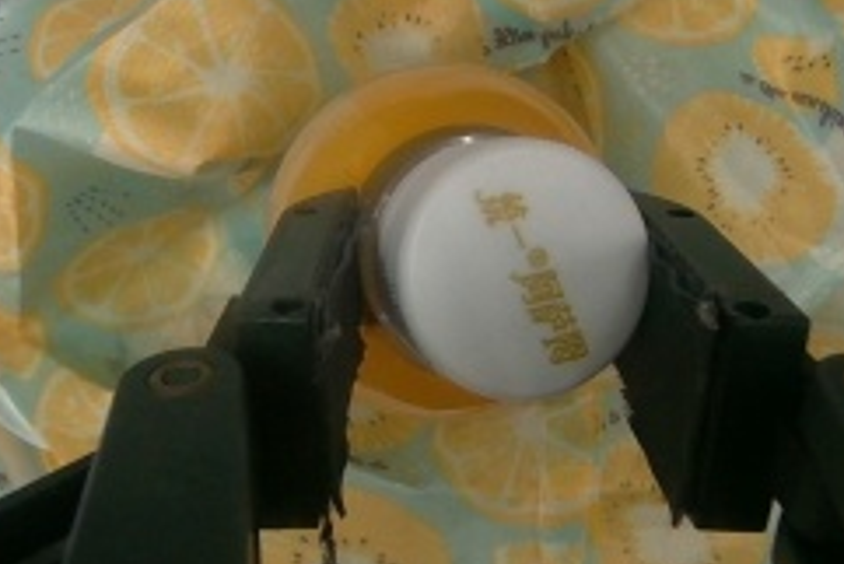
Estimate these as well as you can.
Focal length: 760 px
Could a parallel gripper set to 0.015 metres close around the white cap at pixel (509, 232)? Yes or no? no
